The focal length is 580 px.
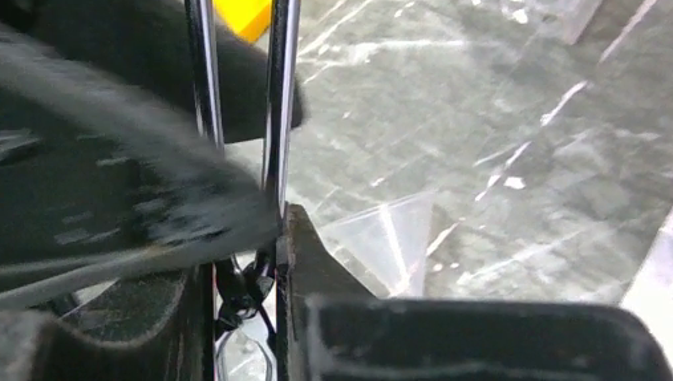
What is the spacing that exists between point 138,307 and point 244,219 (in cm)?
1.9

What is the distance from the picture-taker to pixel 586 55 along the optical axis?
1.021 feet

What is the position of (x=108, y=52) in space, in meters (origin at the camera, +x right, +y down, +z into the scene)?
(-0.049, -0.030, 0.118)

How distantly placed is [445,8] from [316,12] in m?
0.085

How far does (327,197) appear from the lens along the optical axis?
0.350 m

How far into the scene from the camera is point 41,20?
11.6 centimetres

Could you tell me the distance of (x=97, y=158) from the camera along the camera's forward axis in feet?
0.255

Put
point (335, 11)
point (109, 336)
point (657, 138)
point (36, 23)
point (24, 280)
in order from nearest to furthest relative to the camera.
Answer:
1. point (109, 336)
2. point (24, 280)
3. point (36, 23)
4. point (657, 138)
5. point (335, 11)

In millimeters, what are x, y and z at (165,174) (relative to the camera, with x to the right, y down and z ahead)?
(-24, -2, 80)

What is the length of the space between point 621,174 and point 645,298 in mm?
59

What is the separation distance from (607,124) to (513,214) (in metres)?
0.065

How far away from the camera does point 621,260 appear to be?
11.44 inches

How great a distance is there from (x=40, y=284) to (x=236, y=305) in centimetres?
4.0

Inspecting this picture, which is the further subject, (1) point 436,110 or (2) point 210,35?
(1) point 436,110

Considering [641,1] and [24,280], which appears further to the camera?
[641,1]

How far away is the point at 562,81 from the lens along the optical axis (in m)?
0.313

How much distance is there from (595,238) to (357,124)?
141mm

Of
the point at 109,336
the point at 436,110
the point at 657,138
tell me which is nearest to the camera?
the point at 109,336

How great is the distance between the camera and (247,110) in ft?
0.398

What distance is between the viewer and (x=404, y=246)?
0.329 meters

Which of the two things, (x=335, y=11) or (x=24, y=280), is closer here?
(x=24, y=280)

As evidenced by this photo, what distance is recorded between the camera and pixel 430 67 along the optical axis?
13.43 inches

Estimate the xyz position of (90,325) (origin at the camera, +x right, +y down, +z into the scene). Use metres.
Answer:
(-0.031, 0.017, 0.071)
